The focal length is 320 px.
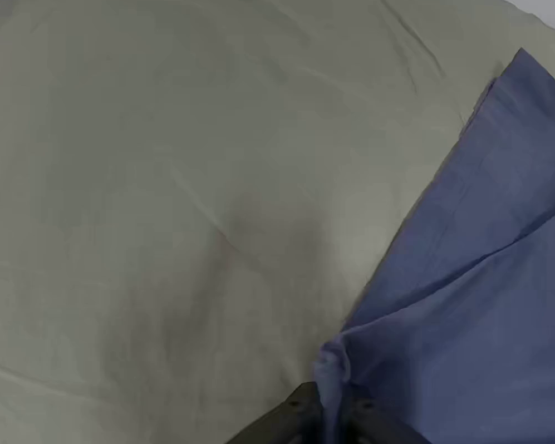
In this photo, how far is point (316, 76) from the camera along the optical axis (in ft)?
0.66

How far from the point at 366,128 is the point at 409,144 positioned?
0.03 m

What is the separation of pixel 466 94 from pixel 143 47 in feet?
0.85

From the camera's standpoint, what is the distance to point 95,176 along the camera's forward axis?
151mm

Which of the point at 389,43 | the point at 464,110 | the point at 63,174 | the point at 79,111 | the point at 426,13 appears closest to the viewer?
the point at 63,174

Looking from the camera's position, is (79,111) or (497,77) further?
(497,77)

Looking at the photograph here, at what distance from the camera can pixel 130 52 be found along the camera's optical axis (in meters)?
0.21

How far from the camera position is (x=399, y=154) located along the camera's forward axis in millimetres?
168

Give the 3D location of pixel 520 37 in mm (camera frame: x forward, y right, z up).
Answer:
(378, 399, 344)

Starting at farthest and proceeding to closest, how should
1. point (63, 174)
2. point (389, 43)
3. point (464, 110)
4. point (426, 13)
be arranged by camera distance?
point (426, 13) → point (389, 43) → point (464, 110) → point (63, 174)

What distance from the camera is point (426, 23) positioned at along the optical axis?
0.29 meters

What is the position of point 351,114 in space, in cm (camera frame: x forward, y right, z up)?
(18.1, 4.3, 6.6)

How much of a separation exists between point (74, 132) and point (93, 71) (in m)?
0.07

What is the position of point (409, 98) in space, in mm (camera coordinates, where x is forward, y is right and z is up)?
(198, 88, 89)

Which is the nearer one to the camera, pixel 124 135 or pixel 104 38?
pixel 124 135

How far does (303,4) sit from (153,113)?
0.678 feet

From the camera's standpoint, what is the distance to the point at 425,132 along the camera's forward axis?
18.1 centimetres

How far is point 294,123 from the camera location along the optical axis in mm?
174

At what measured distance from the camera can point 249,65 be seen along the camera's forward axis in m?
0.20

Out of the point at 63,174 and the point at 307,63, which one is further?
the point at 307,63

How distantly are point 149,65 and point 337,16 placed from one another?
0.18 m

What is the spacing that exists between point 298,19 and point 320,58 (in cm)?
7.2

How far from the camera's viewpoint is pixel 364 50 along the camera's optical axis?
228 mm
